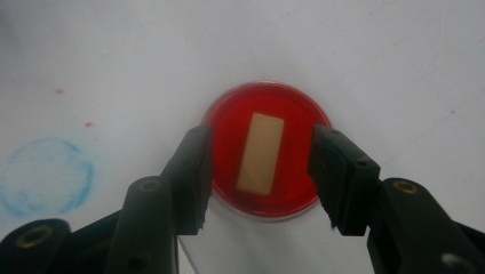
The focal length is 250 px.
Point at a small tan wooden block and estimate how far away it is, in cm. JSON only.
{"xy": [261, 150], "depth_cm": 11.3}
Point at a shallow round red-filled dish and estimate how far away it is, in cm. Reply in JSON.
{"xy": [275, 99], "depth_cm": 14.7}
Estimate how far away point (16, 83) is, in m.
0.151
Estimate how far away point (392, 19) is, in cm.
18.6
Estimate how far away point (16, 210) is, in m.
0.133
